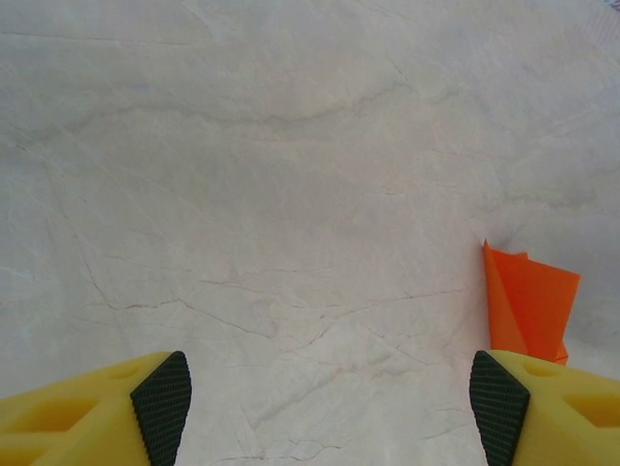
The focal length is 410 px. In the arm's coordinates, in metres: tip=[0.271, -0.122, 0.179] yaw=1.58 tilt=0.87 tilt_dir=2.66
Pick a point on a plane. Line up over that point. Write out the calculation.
Plane: at (529, 299)
Where the gripper would land: (188, 352)
Gap right in the picture ~ 0.248 m
Gap up in the picture ~ 0.035 m
Picture right, in the arm's axes = (cos(yaw), sin(yaw)) = (cos(1.58), sin(1.58)) = (-0.009, 1.000)
Picture up, in the arm's axes = (-sin(yaw), cos(yaw)) = (-1.000, -0.009)
Move = gap right * picture right + gap up * picture up = 0.248 * (-0.009, 1.000) + 0.035 * (-1.000, -0.009) = (-0.037, 0.248) m
New position = tip + move = (0.271, -0.122) + (-0.037, 0.248) = (0.234, 0.126) m
Distance to move = sqrt((-0.037)**2 + 0.248**2) = 0.251 m
Lined up already (within 0.02 m)? 0.251 >= 0.02, so no
